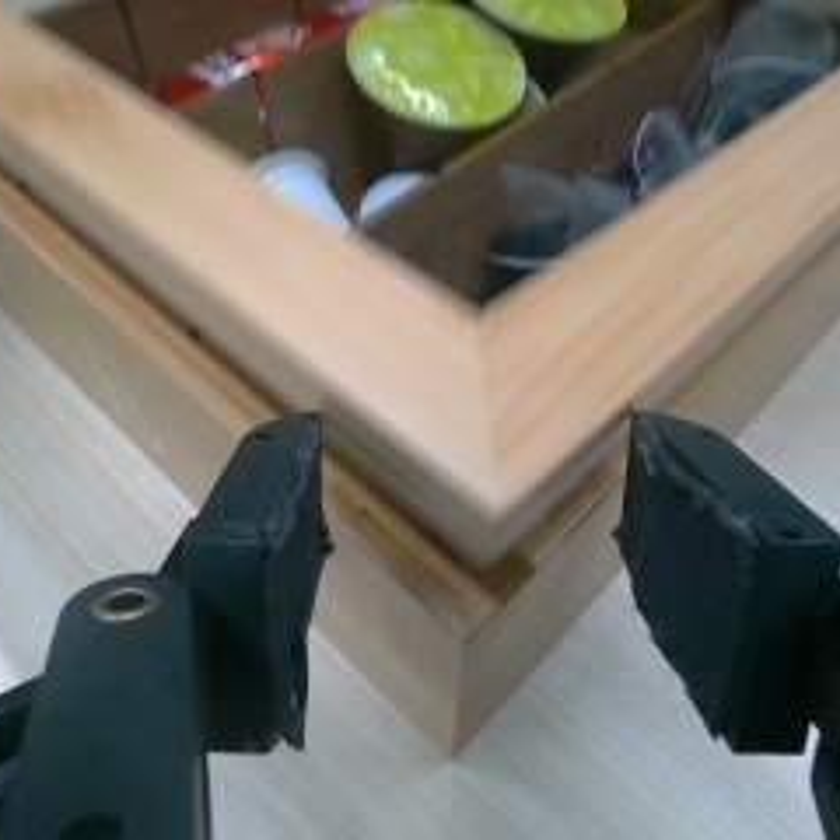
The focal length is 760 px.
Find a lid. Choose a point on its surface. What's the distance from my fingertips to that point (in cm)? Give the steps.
Where the fingertips would meet: pixel (468, 463), depth: about 11.2 cm
Lid: pixel (432, 61), depth: about 21.9 cm
Forward = object depth - fingertip depth = 21.9 - 11.2 = 10.7 cm
Right of the fingertips: about -0.2 cm
Down from the fingertips: about -11.0 cm
Total distance = sqrt(forward^2 + right^2 + down^2) = sqrt(10.7^2 + (-0.2)^2 + (-11.0)^2) = 15.3 cm
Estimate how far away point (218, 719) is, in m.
0.070
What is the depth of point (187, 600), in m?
0.065
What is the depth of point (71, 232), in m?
0.165
